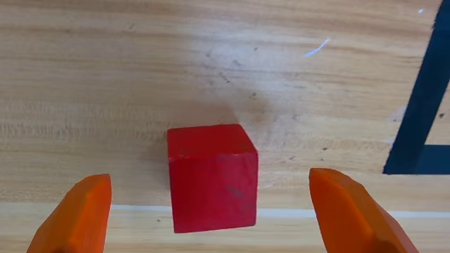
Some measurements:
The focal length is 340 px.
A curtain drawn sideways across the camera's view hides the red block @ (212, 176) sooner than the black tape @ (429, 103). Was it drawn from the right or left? left
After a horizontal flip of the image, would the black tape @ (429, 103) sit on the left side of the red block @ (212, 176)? yes
